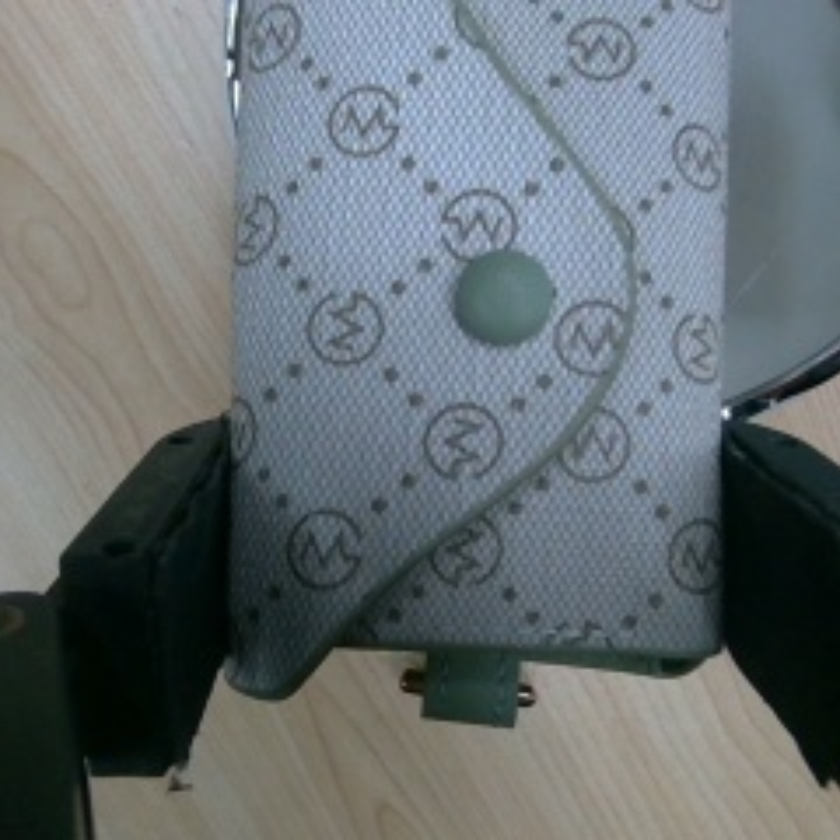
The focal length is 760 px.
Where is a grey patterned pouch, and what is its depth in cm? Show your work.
Pixel: (481, 187)
Edge pixels: (236, 344), (716, 351)
Span in the image = √((716 - 236)² + (351 - 344)²) = 480 px
True span ≈ 5.5 cm
Distance from the camera = focal length × true span / span in the image = 760 × 5.5 / 480 = 8.7 cm
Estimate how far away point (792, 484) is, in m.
0.08
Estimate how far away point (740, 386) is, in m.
0.14
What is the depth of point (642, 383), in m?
0.09
